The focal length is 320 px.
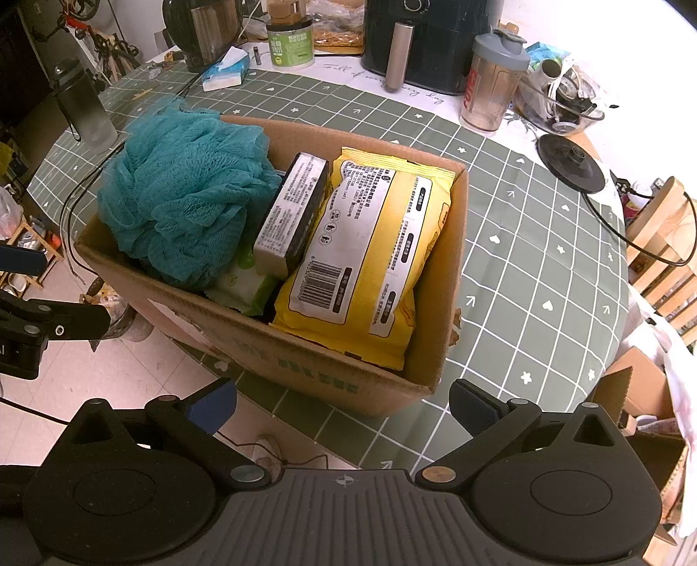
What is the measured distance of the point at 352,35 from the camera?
616 millimetres

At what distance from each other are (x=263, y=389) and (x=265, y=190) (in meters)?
0.201

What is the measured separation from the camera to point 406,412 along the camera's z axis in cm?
30.1

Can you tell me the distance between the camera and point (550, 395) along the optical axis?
0.995 ft

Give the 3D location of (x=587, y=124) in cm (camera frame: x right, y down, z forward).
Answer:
(46.2, -33.8, 42.0)

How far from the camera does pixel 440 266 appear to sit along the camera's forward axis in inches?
7.78

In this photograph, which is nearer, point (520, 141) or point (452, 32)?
point (452, 32)

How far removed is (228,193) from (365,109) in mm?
441

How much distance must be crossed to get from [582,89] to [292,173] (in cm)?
62.0

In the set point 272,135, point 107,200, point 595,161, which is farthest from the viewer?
point 595,161

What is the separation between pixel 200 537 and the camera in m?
0.038

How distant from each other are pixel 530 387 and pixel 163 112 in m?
0.414

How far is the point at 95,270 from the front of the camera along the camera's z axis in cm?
19.7

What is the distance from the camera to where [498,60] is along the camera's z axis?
1.089ft

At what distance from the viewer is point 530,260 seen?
1.214ft

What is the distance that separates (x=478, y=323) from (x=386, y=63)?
519mm

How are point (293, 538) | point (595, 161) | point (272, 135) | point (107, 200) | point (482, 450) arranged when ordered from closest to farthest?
point (293, 538), point (482, 450), point (107, 200), point (272, 135), point (595, 161)

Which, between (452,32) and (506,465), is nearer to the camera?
(506,465)

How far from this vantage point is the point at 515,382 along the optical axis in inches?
12.20

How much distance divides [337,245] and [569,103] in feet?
1.833

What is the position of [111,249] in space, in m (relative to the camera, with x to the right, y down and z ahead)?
(-0.182, -0.042, 0.207)

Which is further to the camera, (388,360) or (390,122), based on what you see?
(390,122)

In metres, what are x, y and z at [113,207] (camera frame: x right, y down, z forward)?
(-0.145, -0.060, 0.162)
